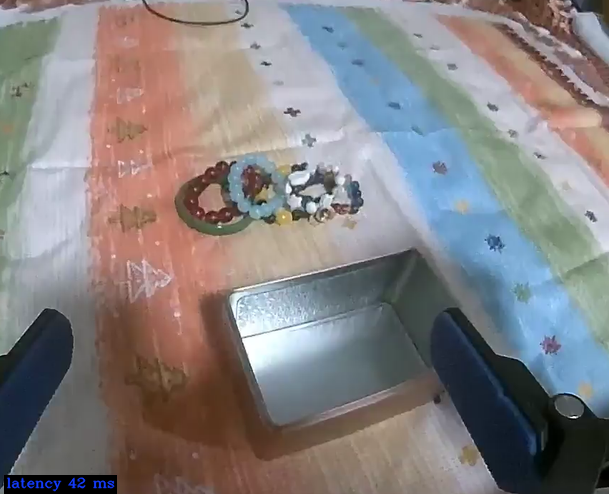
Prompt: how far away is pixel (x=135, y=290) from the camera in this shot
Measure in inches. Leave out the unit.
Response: 12.0

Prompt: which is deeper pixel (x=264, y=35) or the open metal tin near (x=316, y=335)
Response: pixel (x=264, y=35)

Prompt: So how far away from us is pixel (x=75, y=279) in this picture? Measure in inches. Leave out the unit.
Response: 11.8

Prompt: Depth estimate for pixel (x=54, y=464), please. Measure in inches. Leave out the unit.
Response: 8.4

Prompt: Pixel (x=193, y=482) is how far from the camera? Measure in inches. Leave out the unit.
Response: 9.1

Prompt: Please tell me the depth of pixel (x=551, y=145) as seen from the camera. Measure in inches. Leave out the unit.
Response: 21.9

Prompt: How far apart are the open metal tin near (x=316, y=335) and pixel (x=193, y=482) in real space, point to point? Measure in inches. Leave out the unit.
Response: 5.3

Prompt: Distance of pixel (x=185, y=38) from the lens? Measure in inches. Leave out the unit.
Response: 22.0

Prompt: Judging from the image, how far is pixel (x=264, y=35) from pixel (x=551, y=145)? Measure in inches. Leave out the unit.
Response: 18.0

